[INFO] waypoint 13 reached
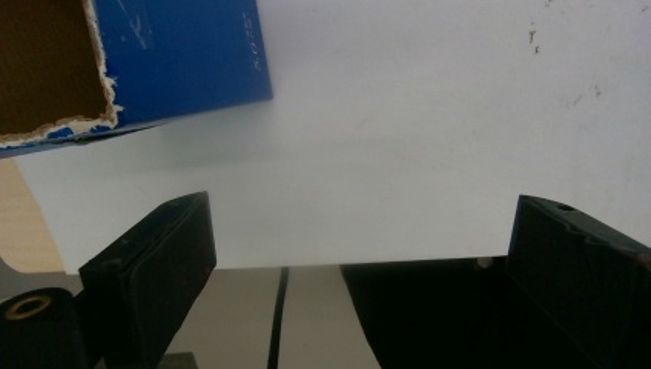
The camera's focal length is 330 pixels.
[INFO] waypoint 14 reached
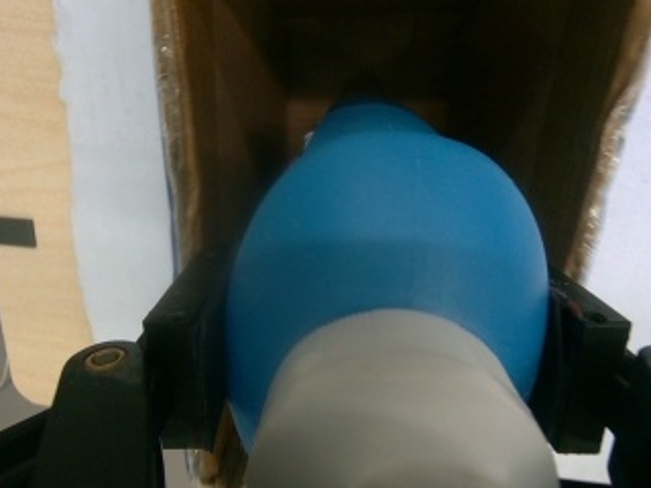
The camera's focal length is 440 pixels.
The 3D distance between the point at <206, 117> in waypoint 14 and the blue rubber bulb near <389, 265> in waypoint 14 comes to 6.7 cm.
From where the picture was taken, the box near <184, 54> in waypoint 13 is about 12.6 cm away.
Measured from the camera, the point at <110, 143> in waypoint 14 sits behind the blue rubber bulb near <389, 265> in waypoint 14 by 19.5 cm.
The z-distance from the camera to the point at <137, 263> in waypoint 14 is 28.8 cm.
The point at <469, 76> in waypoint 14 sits 20.6 cm from the camera.
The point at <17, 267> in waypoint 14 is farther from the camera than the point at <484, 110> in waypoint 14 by 13.2 cm.
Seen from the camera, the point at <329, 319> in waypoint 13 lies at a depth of 115.0 cm.
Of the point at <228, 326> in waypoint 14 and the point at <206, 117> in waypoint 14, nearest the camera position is the point at <228, 326> in waypoint 14.
